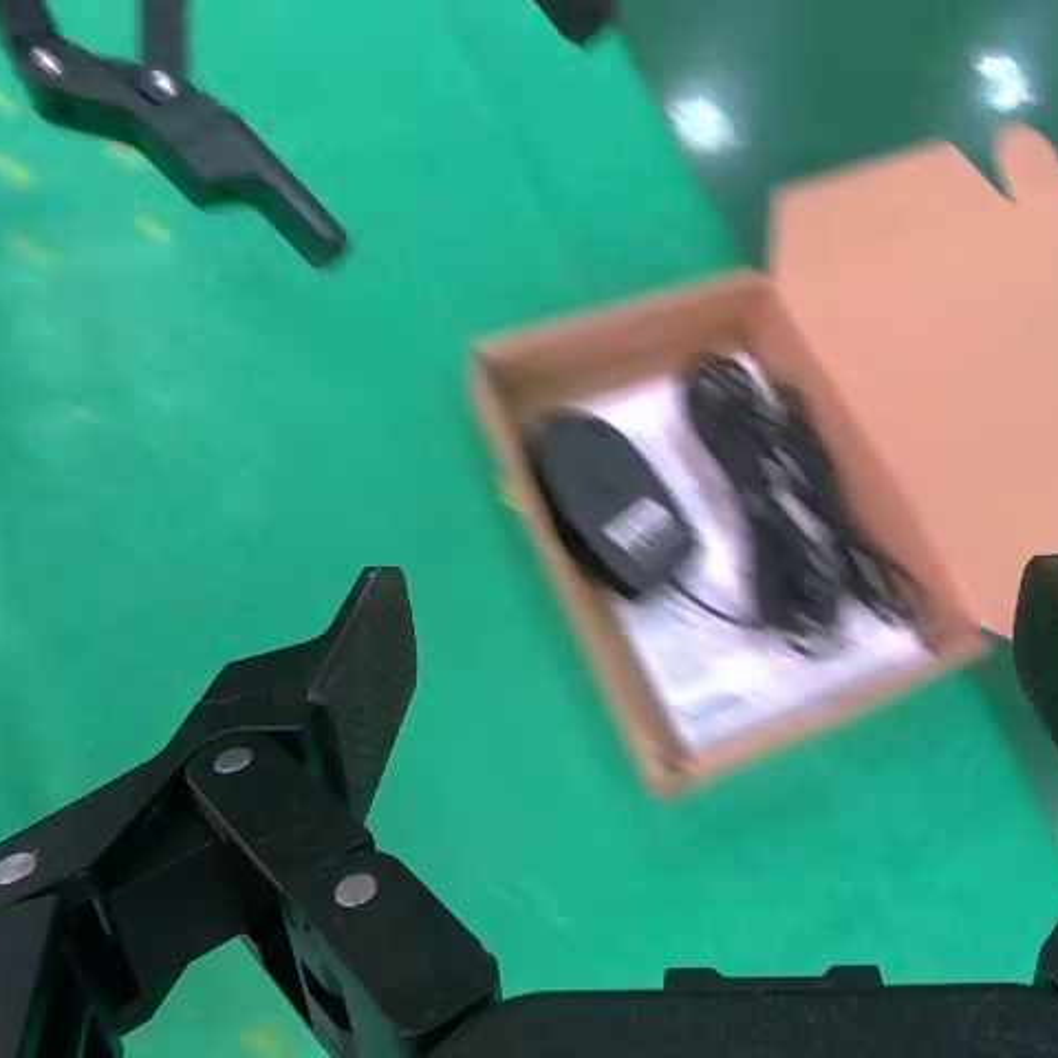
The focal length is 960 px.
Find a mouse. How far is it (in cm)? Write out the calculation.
Position in the image: (622, 523)
Opposite edges: (560, 535), (652, 471)
Apparent size = sqrt((652 - 560)**2 + (535 - 471)**2) = 112 px
Actual size ~ 6.2 cm
Distance = focal length * actual size / apparent size = 960 * 6.2 / 112 = 53.1 cm
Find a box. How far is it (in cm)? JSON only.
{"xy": [1039, 428], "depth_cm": 61.8}
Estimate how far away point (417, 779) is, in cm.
45.2
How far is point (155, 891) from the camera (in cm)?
9.2
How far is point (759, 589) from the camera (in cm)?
53.2
